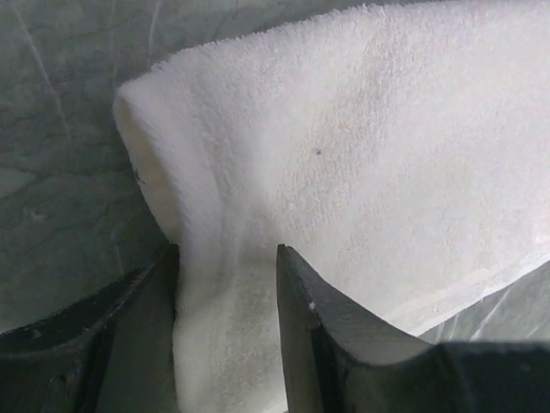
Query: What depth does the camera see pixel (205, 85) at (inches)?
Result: approx. 5.1 inches
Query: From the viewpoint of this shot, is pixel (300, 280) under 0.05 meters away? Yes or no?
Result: no
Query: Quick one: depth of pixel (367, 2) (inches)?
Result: approx. 6.5 inches
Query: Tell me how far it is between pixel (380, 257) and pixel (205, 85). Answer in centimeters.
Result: approx. 11.3 centimeters
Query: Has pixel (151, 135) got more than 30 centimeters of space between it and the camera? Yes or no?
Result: no
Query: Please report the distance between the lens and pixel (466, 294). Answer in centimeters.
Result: approx. 25.4 centimeters
